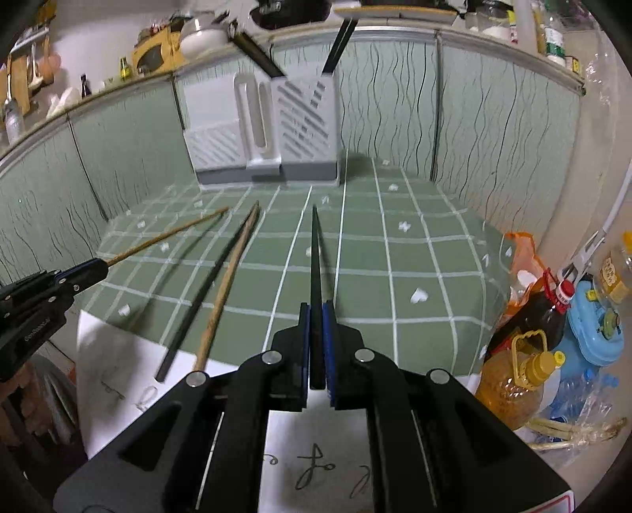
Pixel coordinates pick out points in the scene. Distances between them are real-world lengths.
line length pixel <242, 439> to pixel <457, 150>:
67.3 centimeters.
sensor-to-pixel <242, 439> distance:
4.5 centimeters.
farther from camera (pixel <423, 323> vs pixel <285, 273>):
Pixel <285, 273>.
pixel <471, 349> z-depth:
16.0 centimeters.
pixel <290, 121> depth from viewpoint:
29.0 centimeters.
